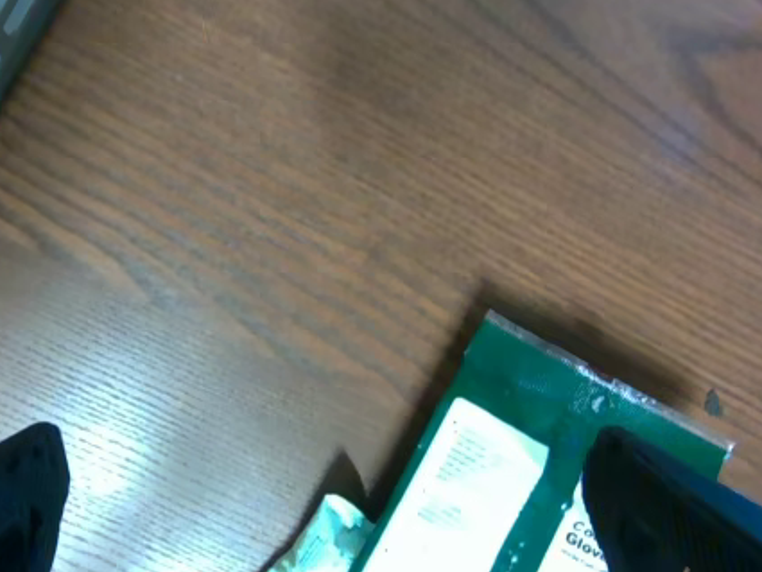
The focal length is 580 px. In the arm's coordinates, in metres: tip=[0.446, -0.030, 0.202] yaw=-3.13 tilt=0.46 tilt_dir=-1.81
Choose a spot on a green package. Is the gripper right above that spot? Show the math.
Green package: pixel (486, 513)
Going straight down, the gripper lands at: (270, 311)
Error right in the picture ≈ 0.102 m
Error up in the picture ≈ -0.092 m
Picture right, in the arm's axes = (cos(yaw), sin(yaw)) = (cos(-3.13), sin(-3.13)) = (-1.000, -0.012)
Picture up, in the arm's axes = (-sin(yaw), cos(yaw)) = (0.012, -1.000)
Move = error right * picture right + error up * picture up = 0.102 * (-1.000, -0.012) + (-0.092) * (0.012, -1.000) = (-0.103, 0.091) m
New position = tip + move = (0.446, -0.030) + (-0.103, 0.091) = (0.343, 0.061) m
Length of the move = sqrt((-0.103)^2 + 0.091^2) = 0.137 m
Lined up (within 0.02 m)? 0.137 >= 0.02, so no
